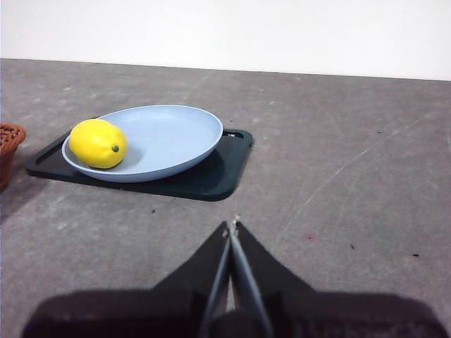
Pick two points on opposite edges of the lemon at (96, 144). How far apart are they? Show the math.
True size ~ 6.3 cm
Opposite edges: (69, 144), (126, 144)
Size in the image = 126 - 69 = 57 px
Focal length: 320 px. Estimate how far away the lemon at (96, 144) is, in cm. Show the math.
Depth = focal length * true size / size in the image = 320 * 6.3 / 57 = 35.4 cm
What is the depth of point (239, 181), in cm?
37.6
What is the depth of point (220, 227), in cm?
12.0
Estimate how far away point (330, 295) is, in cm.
5.8
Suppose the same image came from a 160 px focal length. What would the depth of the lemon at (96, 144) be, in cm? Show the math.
Depth = focal length * true size / size in the image = 160 * 6.3 / 57 = 17.7 cm
